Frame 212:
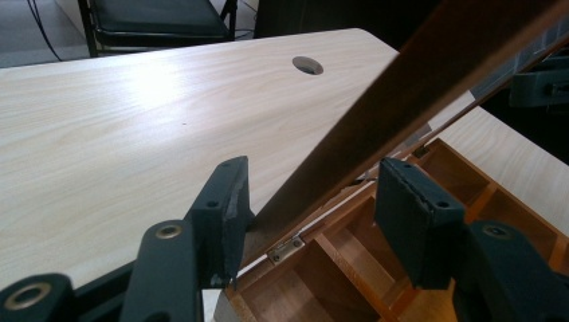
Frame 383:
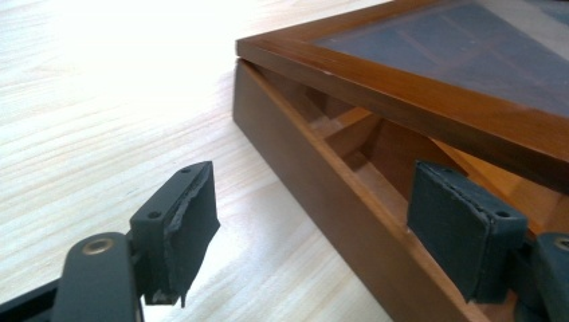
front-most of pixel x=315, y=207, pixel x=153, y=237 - Pixel x=153, y=237
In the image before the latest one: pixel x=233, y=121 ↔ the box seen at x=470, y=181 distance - 24.2 centimetres
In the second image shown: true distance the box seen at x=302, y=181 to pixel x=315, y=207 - 1.6 centimetres
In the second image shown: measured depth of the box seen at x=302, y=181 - 17.3 centimetres
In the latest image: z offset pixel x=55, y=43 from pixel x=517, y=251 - 15.0 centimetres
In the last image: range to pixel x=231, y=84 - 22.7 centimetres
